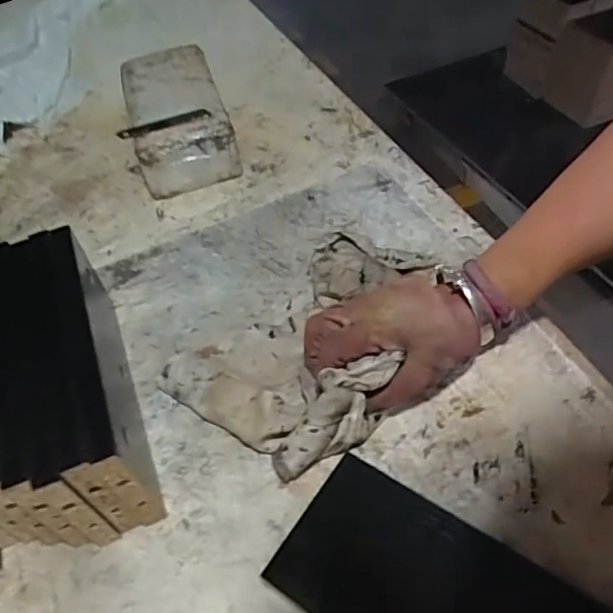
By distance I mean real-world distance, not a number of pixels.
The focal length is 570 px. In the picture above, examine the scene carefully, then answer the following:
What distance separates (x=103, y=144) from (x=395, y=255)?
43.2 cm

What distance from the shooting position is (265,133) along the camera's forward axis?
0.699 m

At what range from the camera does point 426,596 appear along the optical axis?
316mm

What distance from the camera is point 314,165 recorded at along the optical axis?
0.633m

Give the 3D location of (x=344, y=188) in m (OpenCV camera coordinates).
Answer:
(0.038, -0.121, 0.585)

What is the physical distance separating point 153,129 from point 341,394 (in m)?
0.388

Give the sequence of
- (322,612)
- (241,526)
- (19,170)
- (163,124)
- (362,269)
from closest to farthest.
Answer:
(322,612) → (241,526) → (362,269) → (163,124) → (19,170)

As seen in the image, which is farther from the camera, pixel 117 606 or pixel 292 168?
pixel 292 168

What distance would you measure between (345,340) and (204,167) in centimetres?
31.5

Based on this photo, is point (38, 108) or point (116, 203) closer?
point (116, 203)

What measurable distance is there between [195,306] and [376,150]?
0.283m

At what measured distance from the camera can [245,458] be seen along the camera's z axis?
1.316 feet

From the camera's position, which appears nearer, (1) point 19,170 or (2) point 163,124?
(2) point 163,124

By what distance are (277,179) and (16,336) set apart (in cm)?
30.9

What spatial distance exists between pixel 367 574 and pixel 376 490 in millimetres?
51

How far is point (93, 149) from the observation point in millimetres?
717

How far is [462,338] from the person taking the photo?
1.287 ft

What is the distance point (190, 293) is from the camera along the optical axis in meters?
0.515

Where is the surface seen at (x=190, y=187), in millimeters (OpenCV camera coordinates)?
(-127, -130, 624)

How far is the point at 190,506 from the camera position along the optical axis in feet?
1.258

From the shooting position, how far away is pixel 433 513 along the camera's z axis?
348mm

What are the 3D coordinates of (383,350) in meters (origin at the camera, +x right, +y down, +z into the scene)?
(0.052, 0.030, 0.385)

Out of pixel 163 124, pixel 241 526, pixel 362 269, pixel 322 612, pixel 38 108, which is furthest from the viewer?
pixel 38 108
